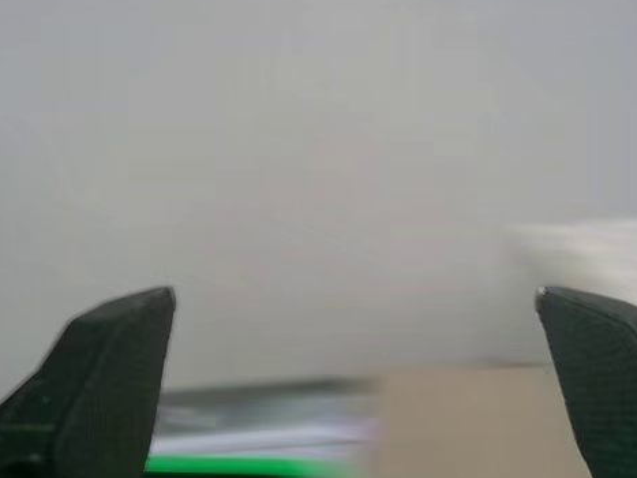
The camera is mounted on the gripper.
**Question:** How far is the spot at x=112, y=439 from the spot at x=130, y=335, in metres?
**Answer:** 0.015 m.

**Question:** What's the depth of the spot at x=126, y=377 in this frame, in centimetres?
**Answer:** 7.4 cm.

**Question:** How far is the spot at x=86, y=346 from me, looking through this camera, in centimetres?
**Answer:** 7.0 cm.

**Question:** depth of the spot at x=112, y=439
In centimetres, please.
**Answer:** 6.9 cm.

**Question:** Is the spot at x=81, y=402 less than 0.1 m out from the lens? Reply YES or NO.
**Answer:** YES.

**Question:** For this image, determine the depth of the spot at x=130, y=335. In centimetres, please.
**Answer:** 7.7 cm.

